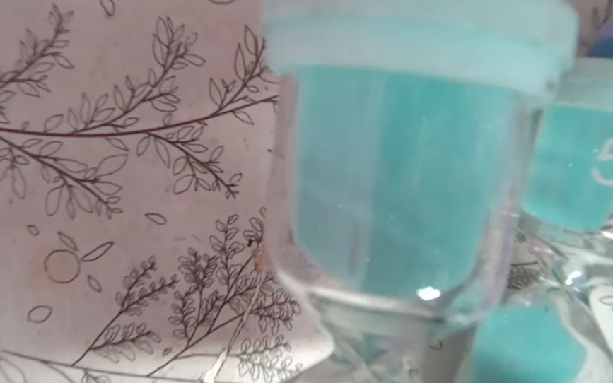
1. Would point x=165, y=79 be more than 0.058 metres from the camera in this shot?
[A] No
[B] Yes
[B]
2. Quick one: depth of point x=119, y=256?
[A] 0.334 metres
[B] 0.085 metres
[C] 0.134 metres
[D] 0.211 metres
[C]
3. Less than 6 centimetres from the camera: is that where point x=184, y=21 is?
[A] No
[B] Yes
[A]
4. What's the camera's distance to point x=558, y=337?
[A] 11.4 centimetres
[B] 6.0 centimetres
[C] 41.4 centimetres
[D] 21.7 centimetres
[A]
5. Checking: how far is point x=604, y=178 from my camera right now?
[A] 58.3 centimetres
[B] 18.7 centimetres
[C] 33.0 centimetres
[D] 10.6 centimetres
[D]
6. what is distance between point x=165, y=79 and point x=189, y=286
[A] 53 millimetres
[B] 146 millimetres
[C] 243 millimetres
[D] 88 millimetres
[A]
